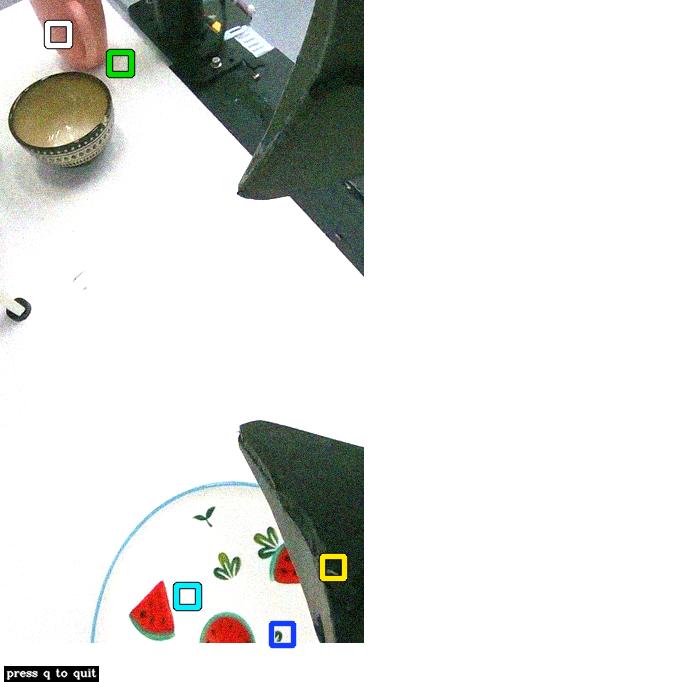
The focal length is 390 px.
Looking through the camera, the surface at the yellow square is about 6.8 centimetres away.
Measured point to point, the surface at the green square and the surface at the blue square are 63.7 centimetres apart.
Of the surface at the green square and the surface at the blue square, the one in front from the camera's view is the surface at the blue square.
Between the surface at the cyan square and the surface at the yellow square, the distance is 27.6 centimetres.
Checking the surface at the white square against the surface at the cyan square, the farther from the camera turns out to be the surface at the white square.
